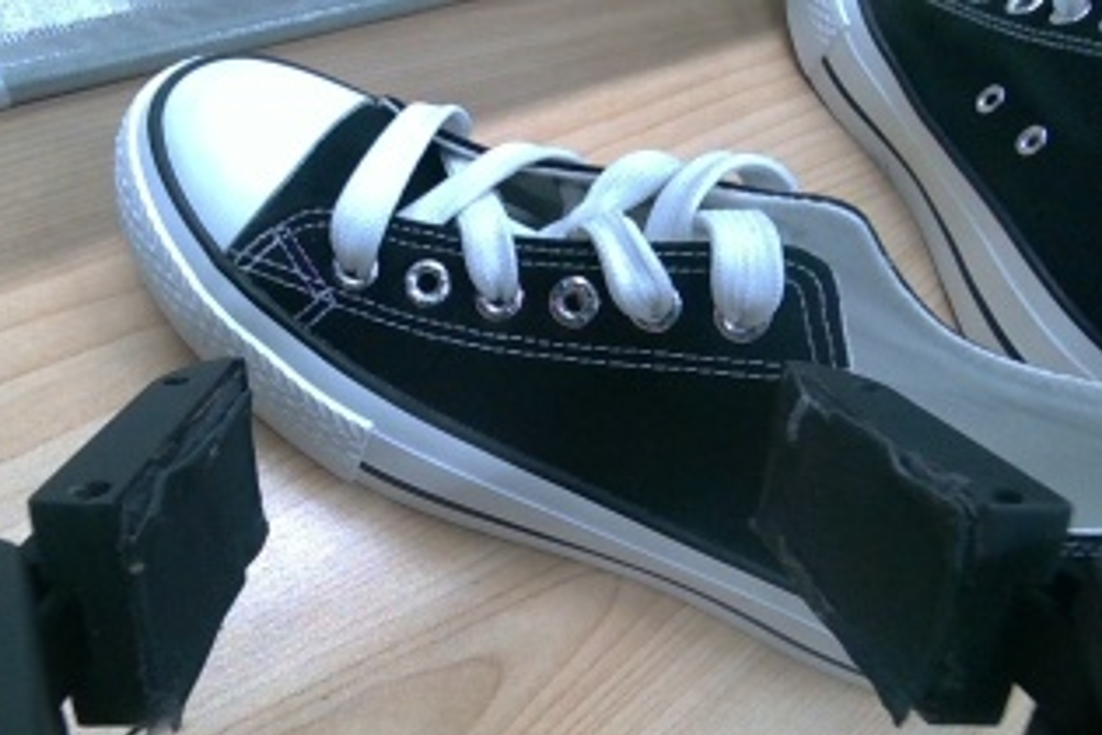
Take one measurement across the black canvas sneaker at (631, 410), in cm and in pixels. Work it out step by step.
Real size ≈ 9.1 cm
Edge pixels: (575, 556), (731, 155)
Size in the image = √((731 - 575)² + (556 - 155)²) = 430 px
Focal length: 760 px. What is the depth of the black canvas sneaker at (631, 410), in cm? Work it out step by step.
Depth = focal length × real size / size in the image = 760 × 9.1 / 430 = 16.1 cm
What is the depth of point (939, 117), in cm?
26.6
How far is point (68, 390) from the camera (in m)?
0.179
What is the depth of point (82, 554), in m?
0.071
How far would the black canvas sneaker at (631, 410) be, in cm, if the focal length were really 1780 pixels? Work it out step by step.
Depth = focal length × real size / size in the image = 1780 × 9.1 / 430 = 37.7 cm
